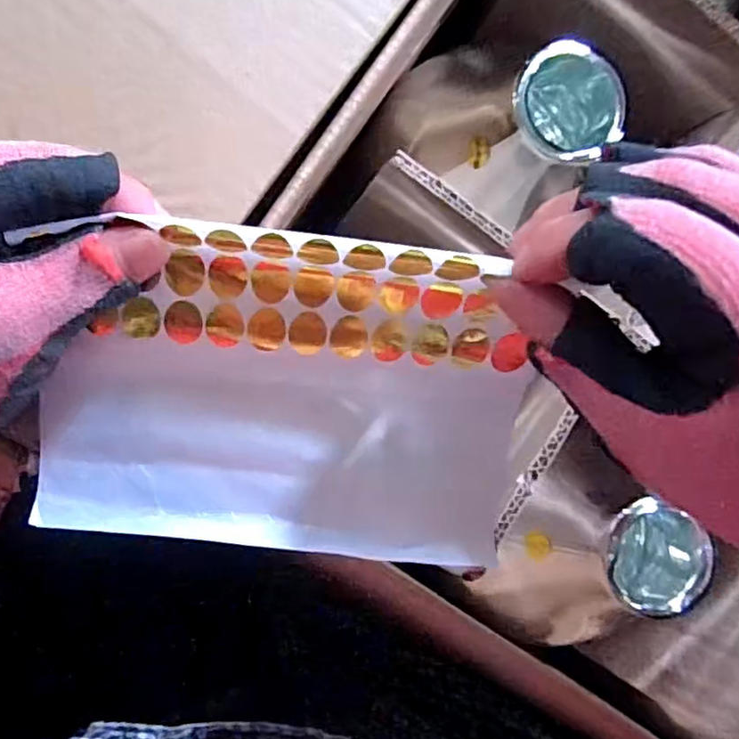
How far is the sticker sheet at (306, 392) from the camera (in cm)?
19.9
